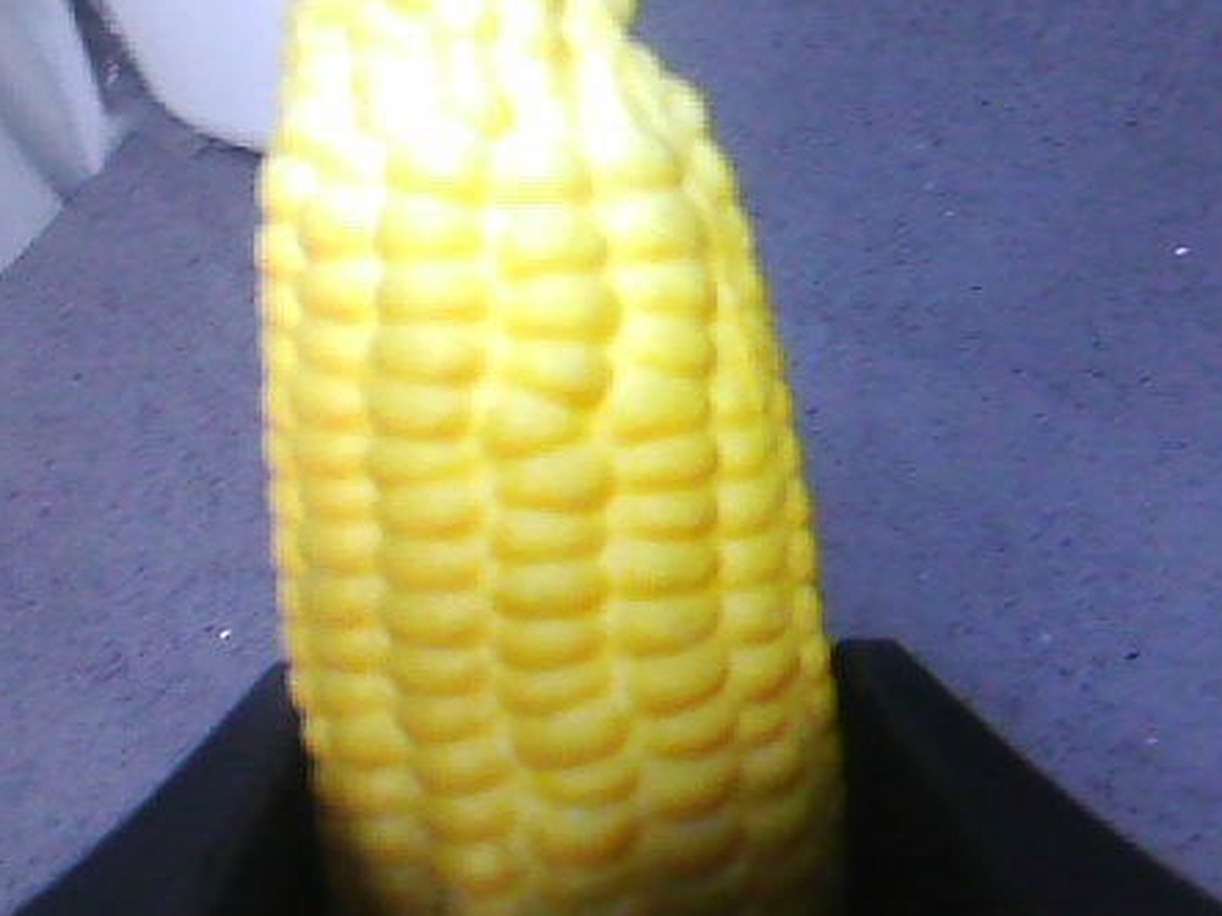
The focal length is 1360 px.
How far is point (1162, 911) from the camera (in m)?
0.076
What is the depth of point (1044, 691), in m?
0.461
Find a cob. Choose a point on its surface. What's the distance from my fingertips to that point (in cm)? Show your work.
Where the fingertips would meet: at (579, 737), depth ~ 12.0 cm
Cob: at (542, 506), depth ~ 8.9 cm
Forward = object depth - fingertip depth = 8.9 - 12.0 = -3.1 cm
Right of the fingertips ~ -0.3 cm
Down from the fingertips ~ -2.3 cm
Distance = sqrt(forward**2 + right**2 + down**2) = sqrt((-3.1)**2 + (-0.3)**2 + (-2.3)**2) = 3.9 cm
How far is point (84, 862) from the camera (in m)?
0.082
